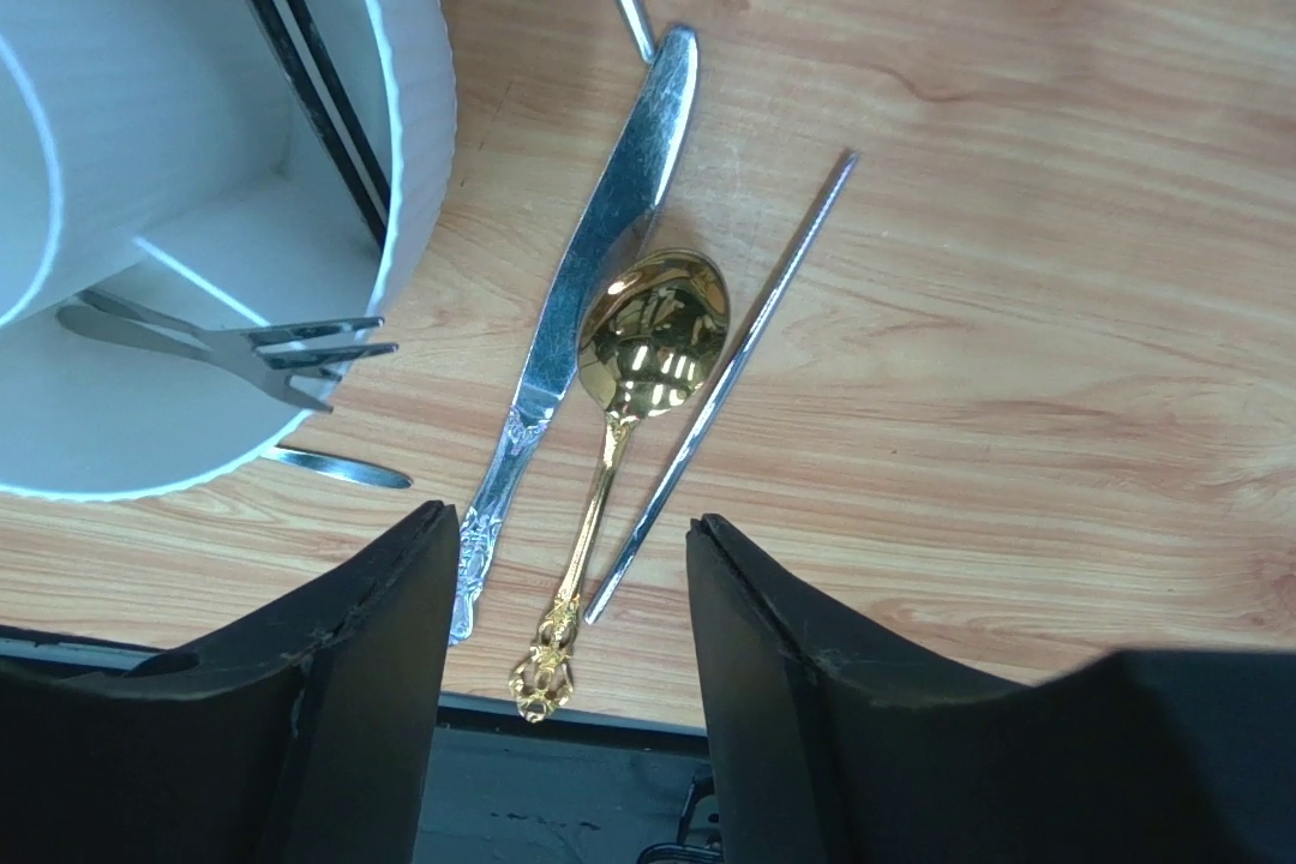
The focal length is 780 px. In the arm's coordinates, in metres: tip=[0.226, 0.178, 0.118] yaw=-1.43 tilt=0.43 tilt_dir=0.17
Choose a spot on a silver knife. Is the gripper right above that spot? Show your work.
Silver knife: pixel (577, 300)
Going straight down, the gripper lands at: (578, 357)
Gap right in the picture ≈ 0.000 m
Gap up in the picture ≈ 0.012 m
Picture right, in the arm's axes = (cos(yaw), sin(yaw)) = (cos(-1.43), sin(-1.43)) = (0.140, -0.990)
Picture up, in the arm's axes = (-sin(yaw), cos(yaw)) = (0.990, 0.140)
Move = gap right * picture right + gap up * picture up = 0.000 * (0.140, -0.990) + 0.012 * (0.990, 0.140) = (0.012, 0.002) m
Goal = tip + move = (0.226, 0.178) + (0.012, 0.002) = (0.238, 0.180) m
Length of the move = sqrt(0.012^2 + 0.002^2) = 0.012 m
Lined up (within 0.02 m)? 0.012 < 0.02, so yes
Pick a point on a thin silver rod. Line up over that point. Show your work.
Thin silver rod: pixel (718, 387)
Going straight down, the gripper lands at: (578, 357)
Gap right in the picture ≈ 0.044 m
Gap up in the picture ≈ -0.016 m
Picture right, in the arm's axes = (cos(yaw), sin(yaw)) = (cos(-1.43), sin(-1.43)) = (0.140, -0.990)
Picture up, in the arm's axes = (-sin(yaw), cos(yaw)) = (0.990, 0.140)
Move = gap right * picture right + gap up * picture up = 0.044 * (0.140, -0.990) + (-0.016) * (0.990, 0.140) = (-0.010, -0.046) m
Goal = tip + move = (0.226, 0.178) + (-0.010, -0.046) = (0.216, 0.132) m
Length of the move = sqrt((-0.010)^2 + (-0.046)^2) = 0.047 m
Lined up to begin with (within 0.02 m)? 0.047 >= 0.02, so no
